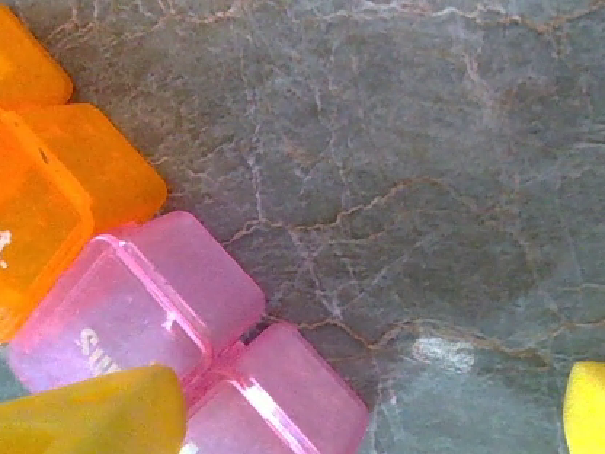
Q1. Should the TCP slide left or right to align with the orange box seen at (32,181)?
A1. Left.

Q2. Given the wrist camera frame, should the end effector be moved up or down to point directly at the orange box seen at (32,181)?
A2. Up.

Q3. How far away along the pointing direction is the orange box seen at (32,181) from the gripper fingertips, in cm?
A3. 1.5 cm.

